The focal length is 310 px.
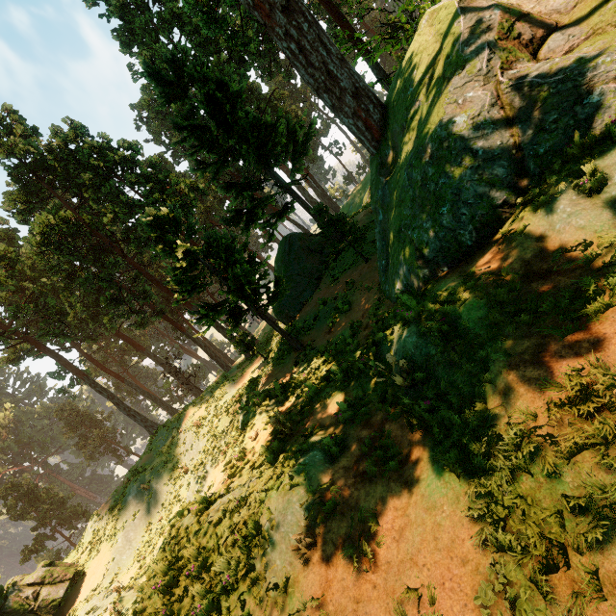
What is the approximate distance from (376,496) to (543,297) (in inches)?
157

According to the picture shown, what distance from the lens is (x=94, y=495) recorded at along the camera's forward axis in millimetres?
70000

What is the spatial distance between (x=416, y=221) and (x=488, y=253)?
2.38 metres

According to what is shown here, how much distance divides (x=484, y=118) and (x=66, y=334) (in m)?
31.1

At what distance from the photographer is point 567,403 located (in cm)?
318

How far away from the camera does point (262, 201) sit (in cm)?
1661

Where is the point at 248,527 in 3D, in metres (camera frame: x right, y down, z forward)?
(-1.15, 4.29, 6.00)

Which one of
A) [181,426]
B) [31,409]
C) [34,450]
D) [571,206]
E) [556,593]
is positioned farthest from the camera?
[31,409]

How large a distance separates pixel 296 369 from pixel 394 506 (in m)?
8.93

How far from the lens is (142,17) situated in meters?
31.8

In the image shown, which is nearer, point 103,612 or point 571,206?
point 571,206

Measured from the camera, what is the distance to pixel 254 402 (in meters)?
12.1

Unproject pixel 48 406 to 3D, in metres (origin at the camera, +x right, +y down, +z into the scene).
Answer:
(-61.64, 23.44, 73.19)

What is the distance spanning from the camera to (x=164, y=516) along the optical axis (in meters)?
20.8

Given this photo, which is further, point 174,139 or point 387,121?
point 174,139

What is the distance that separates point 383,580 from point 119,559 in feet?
78.9

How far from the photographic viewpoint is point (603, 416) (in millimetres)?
2902

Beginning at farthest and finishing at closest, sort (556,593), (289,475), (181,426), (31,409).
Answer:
1. (31,409)
2. (181,426)
3. (289,475)
4. (556,593)

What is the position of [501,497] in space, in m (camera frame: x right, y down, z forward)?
(2.14, 2.09, 3.40)

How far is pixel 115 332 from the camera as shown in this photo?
42438 millimetres

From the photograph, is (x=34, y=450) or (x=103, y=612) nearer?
(x=103, y=612)

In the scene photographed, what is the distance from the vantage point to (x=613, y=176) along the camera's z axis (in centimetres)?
457

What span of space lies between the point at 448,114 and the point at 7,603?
32.4 meters
